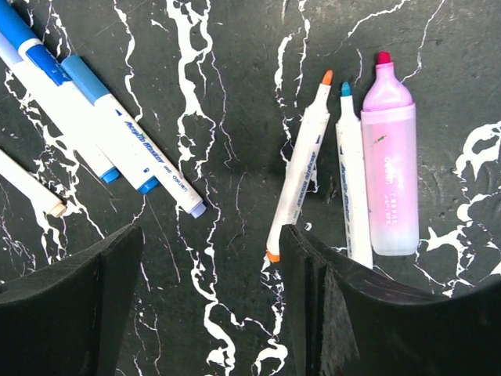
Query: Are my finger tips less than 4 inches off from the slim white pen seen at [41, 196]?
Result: No
